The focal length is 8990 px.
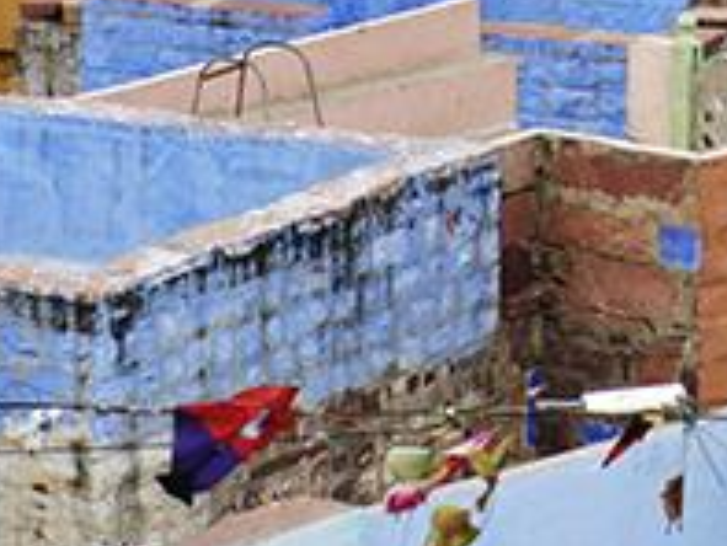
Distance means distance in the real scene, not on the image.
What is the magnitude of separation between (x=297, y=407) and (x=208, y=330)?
0.58 m

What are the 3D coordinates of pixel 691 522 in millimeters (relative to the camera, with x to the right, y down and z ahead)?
(1009, 765, 27619)

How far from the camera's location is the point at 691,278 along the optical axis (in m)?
34.9

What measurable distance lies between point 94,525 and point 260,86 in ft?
19.1

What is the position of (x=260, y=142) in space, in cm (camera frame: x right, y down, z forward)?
(-39, -49, 3377)

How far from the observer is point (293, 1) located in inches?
1573

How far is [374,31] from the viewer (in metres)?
37.8

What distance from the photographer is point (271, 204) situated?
33.1m

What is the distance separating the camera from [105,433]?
103ft

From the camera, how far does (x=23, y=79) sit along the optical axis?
40330mm

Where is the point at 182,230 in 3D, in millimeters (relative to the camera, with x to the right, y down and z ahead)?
(-680, -160, 33844)

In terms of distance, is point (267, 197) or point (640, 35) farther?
point (640, 35)

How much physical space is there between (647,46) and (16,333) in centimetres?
773

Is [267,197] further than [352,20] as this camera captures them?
No

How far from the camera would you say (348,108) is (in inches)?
1462

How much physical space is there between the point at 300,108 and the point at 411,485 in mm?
9413

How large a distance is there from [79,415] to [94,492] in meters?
0.29

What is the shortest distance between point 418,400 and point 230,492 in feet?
5.53

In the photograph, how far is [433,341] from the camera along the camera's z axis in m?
33.9

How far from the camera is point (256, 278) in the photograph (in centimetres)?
3228
